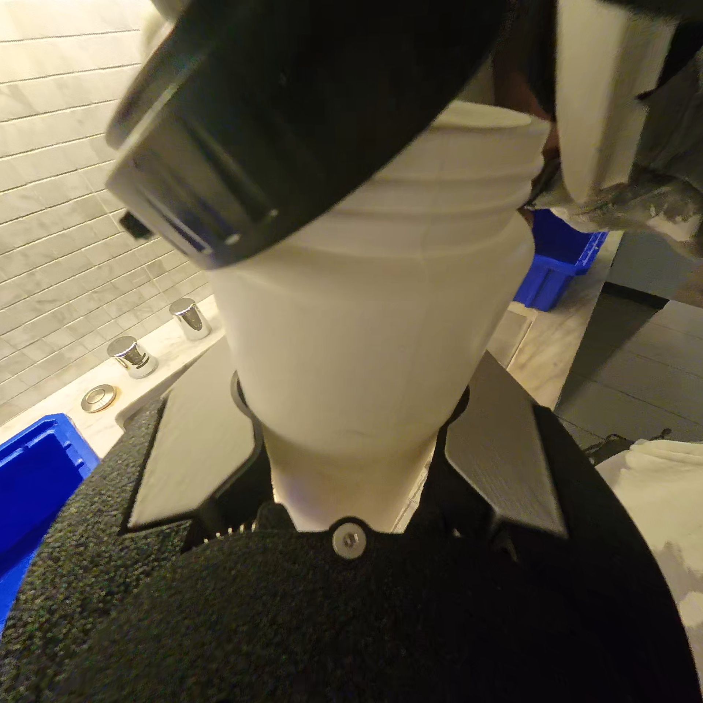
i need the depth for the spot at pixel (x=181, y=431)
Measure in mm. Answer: roughly 77 mm
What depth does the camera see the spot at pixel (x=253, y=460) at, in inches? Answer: roughly 2.7 in
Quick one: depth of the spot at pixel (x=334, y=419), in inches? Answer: roughly 2.4 in
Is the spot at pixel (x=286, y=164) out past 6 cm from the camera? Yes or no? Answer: no
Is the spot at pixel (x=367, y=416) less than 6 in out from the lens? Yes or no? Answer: yes
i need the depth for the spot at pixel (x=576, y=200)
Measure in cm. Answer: roughly 8.1 cm
